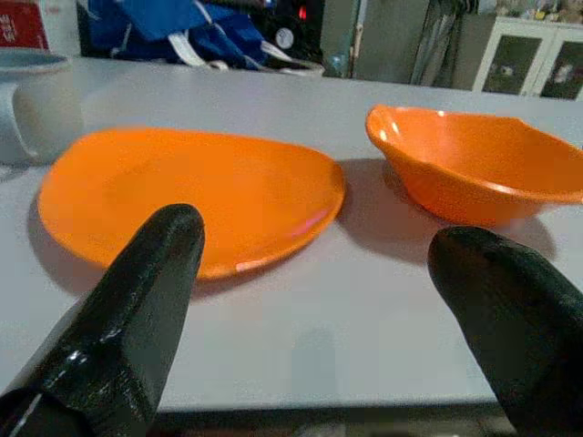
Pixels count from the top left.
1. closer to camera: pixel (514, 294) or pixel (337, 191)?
pixel (514, 294)
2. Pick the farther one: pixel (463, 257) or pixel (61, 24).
pixel (61, 24)
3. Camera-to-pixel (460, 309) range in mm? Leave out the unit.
91
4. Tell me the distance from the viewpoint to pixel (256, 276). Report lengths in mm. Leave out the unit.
193
